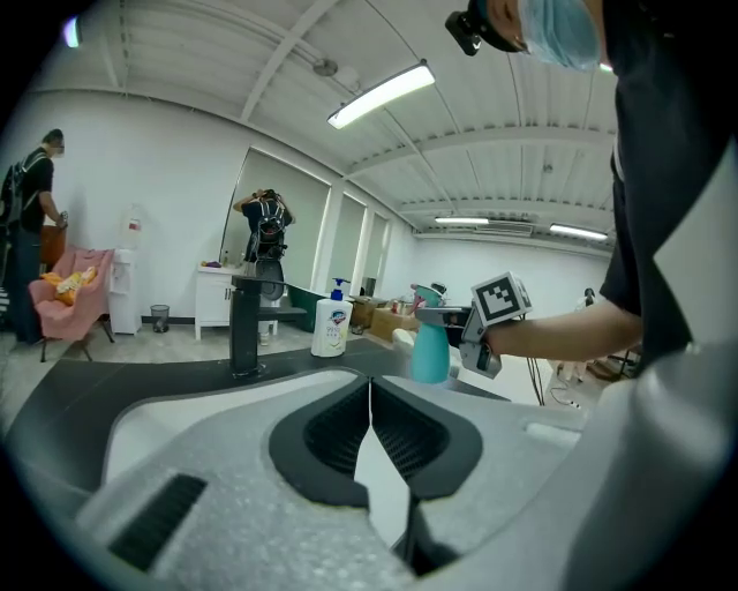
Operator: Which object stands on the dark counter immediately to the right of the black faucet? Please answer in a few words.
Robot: A white pump bottle
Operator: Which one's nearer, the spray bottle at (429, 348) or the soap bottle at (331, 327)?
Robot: spray bottle
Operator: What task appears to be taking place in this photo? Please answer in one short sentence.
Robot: A person appears to be using a hand-held gripper to handle a teal bottle.
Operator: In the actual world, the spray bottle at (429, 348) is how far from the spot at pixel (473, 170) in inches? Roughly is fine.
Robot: 123
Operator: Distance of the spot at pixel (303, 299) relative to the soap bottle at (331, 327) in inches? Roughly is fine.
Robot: 87
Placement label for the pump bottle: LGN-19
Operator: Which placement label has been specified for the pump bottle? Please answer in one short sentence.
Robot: The specified placement label is LGN-19.
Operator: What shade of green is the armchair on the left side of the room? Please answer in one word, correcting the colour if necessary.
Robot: Pink
